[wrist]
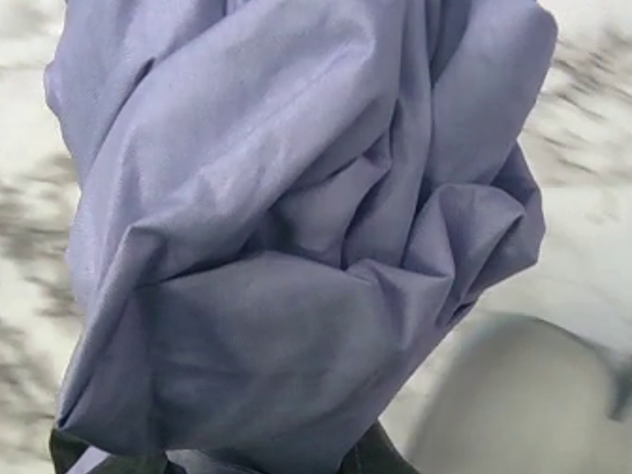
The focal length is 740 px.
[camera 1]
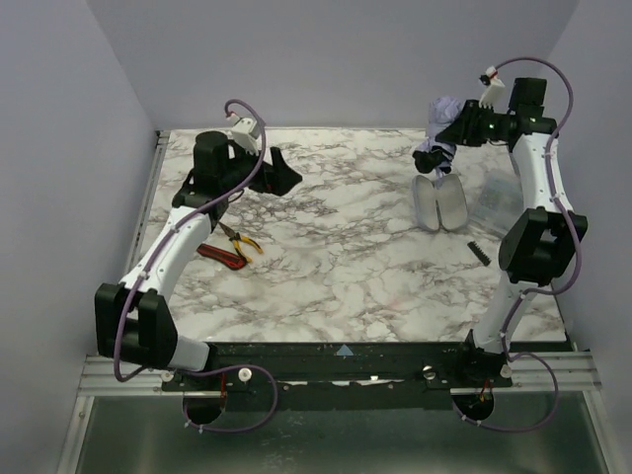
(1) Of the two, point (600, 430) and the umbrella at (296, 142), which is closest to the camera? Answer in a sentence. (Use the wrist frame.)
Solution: Between point (600, 430) and the umbrella at (296, 142), the one more in the foreground is the umbrella at (296, 142).
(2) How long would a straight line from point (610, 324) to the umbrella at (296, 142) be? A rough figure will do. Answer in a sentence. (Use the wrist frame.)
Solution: The Euclidean distance from point (610, 324) to the umbrella at (296, 142) measures 11 inches.
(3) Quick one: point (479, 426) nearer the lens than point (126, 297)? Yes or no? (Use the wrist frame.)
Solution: no
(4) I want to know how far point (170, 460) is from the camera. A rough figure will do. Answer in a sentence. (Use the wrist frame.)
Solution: The distance between the lens and point (170, 460) is 4 inches.
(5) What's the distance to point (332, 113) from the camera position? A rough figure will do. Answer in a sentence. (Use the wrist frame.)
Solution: Point (332, 113) has a depth from the camera of 4 inches.
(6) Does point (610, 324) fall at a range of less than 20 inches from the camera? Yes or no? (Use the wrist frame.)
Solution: yes
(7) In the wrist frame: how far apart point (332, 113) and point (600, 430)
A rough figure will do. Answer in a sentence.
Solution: The distance separating point (332, 113) and point (600, 430) is roughly 12 inches.
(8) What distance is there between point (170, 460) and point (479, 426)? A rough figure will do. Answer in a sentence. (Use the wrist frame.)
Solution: The 3D distance between point (170, 460) and point (479, 426) comes to 11 inches.
